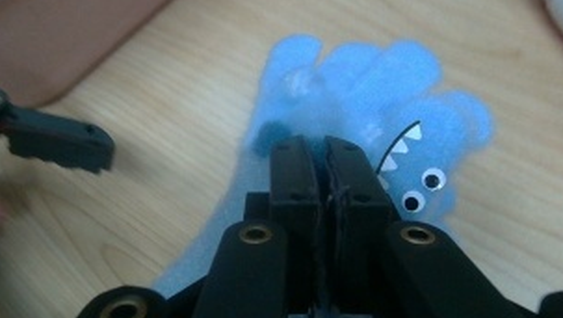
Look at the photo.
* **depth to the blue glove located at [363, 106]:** 21.9 centimetres
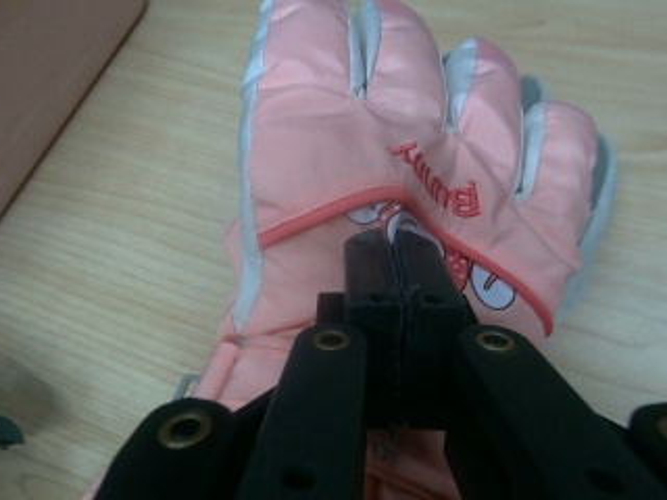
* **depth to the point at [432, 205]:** 11.4 centimetres
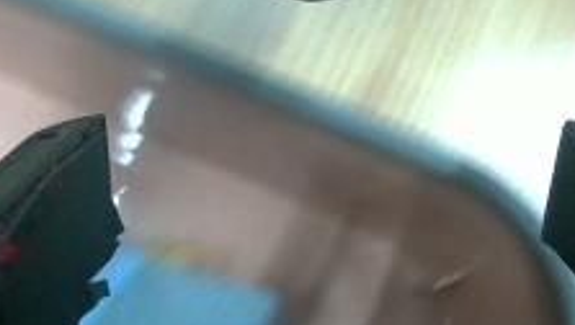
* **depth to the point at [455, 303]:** 18.7 centimetres
